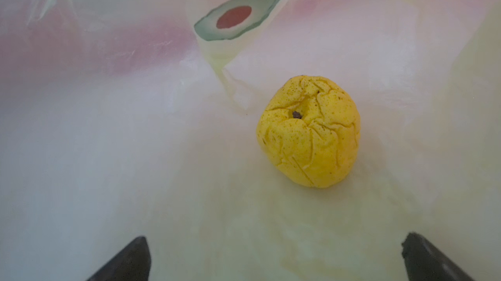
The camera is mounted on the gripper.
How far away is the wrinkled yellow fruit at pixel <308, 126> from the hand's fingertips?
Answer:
85 millimeters
